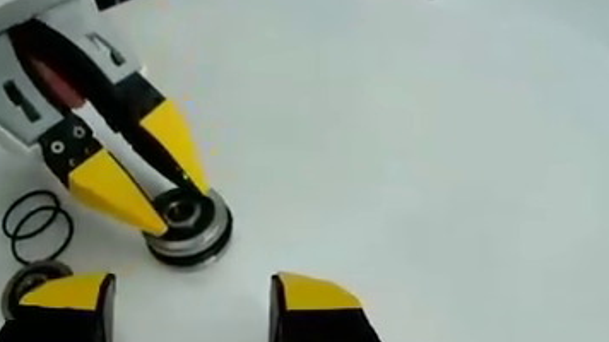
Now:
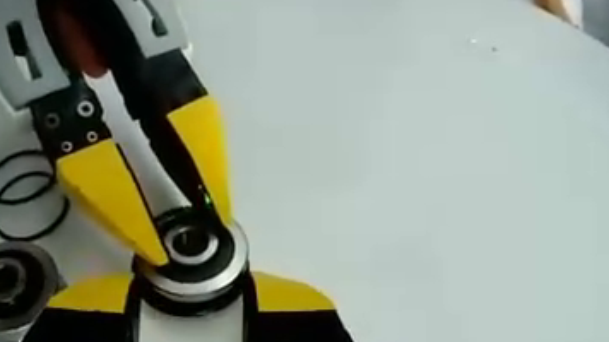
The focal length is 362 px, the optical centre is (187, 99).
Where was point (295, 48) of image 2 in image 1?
[242, 47]
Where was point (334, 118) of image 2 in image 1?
[283, 100]
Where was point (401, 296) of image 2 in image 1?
[362, 232]
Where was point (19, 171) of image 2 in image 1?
[28, 210]
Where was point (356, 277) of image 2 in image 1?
[319, 225]
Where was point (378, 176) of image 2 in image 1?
[328, 139]
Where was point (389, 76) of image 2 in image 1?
[330, 49]
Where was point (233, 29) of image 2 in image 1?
[185, 44]
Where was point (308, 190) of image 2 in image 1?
[267, 165]
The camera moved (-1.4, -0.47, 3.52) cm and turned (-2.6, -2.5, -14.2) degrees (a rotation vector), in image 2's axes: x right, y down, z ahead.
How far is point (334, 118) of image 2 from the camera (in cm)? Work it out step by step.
Match in image 1: (283, 100)
Lens distortion: too large to triangulate
Estimated depth ~ 21.5 cm
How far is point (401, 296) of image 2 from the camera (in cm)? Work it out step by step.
Match in image 1: (362, 232)
Lens distortion: too large to triangulate
Estimated depth ~ 10.9 cm
